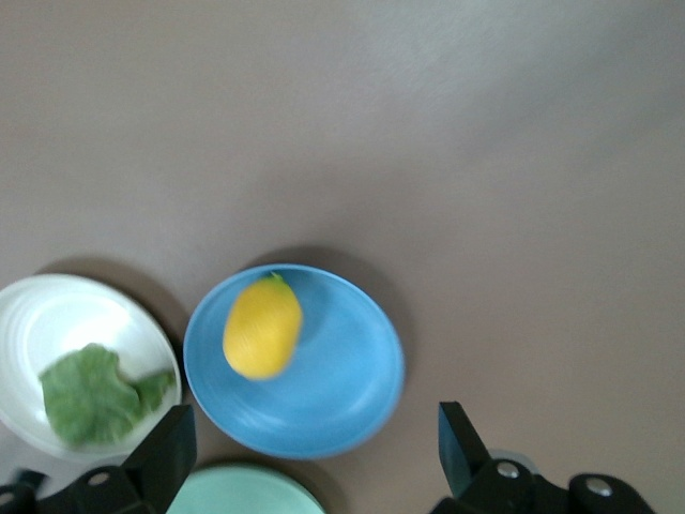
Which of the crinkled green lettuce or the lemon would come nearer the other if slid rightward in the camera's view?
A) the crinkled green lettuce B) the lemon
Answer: A)
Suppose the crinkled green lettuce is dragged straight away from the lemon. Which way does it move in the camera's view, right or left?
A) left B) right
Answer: A)
